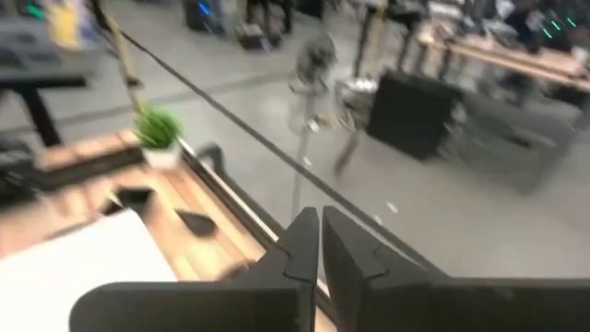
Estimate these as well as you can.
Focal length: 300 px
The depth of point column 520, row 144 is 2.269 m.
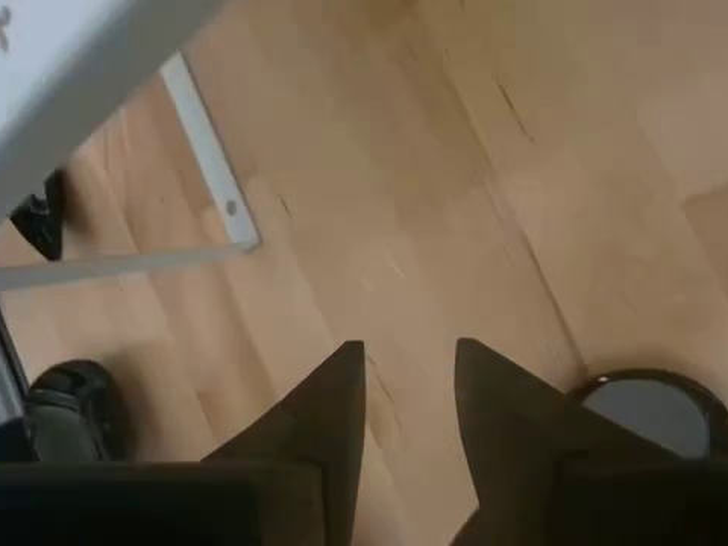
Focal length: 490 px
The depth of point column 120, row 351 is 0.281 m.
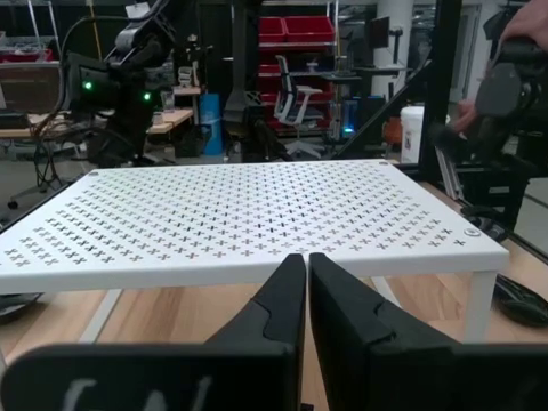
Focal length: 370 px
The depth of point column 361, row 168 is 0.368 m.
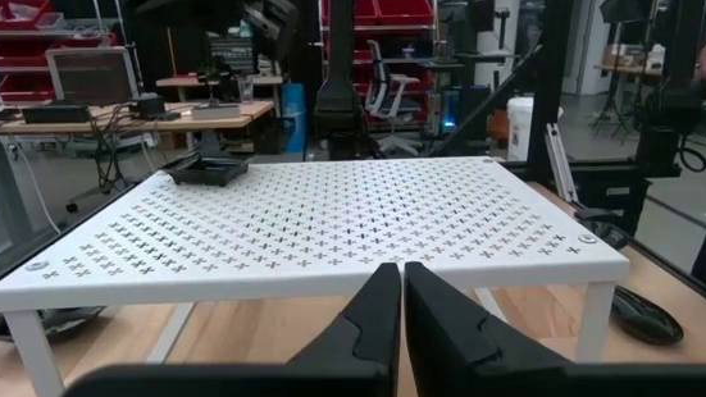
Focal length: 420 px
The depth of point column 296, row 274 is 0.203 m.
